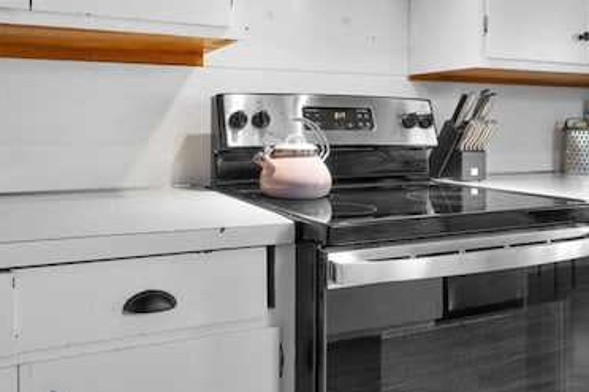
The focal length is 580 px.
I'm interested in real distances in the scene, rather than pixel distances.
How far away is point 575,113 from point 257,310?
191 cm

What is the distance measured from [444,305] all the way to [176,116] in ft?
3.05

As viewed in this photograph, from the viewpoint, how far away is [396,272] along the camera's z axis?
1.16m

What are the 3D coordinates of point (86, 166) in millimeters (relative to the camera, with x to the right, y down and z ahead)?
(-593, -83, 1596)

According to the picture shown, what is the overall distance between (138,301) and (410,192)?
36.2 inches

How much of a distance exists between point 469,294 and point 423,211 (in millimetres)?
199

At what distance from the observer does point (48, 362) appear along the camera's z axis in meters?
0.96

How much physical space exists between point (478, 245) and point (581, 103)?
155 cm

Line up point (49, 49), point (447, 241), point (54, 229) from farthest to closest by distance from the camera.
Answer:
point (49, 49)
point (447, 241)
point (54, 229)

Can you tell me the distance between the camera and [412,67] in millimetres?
2067

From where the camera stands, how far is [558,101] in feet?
8.02

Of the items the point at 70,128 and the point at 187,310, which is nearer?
the point at 187,310

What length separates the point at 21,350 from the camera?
0.94m

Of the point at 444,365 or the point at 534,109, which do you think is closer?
the point at 444,365

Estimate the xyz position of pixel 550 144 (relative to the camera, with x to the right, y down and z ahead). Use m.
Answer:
(1.04, -0.22, 2.43)

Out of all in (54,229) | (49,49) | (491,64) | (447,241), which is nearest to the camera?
(54,229)

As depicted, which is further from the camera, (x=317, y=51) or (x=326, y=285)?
(x=317, y=51)

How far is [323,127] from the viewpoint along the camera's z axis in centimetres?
172

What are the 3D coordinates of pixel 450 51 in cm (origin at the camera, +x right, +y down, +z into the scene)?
(51, -48, 191)

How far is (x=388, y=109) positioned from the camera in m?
1.84

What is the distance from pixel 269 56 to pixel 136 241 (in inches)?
39.5

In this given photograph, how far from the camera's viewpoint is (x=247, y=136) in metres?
1.60

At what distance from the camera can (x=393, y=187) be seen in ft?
5.85
